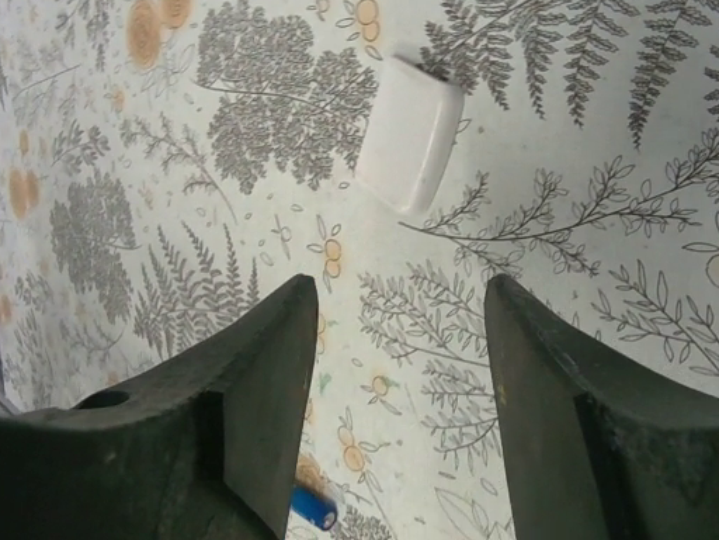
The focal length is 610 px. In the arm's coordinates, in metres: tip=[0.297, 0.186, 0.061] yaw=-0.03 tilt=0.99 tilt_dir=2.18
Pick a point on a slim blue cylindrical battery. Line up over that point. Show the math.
Slim blue cylindrical battery: pixel (312, 508)
Where the gripper would land: (527, 251)
Offset right in the image ≈ -0.105 m
Offset up in the image ≈ -0.134 m
Image right, in the arm's axes = (cos(yaw), sin(yaw)) = (cos(-0.03), sin(-0.03)) = (1.000, -0.030)
Image up, in the arm's axes = (-sin(yaw), cos(yaw)) = (0.030, 1.000)
Move = offset right × image right + offset up × image up = -0.105 × (1.000, -0.030) + (-0.134) × (0.030, 1.000) = (-0.109, -0.131) m
Goal = tip + move = (0.297, 0.186) + (-0.109, -0.131) = (0.188, 0.055) m
Length of the move = √((-0.109)² + (-0.131)²) = 0.170 m
Lined up before the move (within 0.02 m)? 0.170 ≥ 0.02, so no
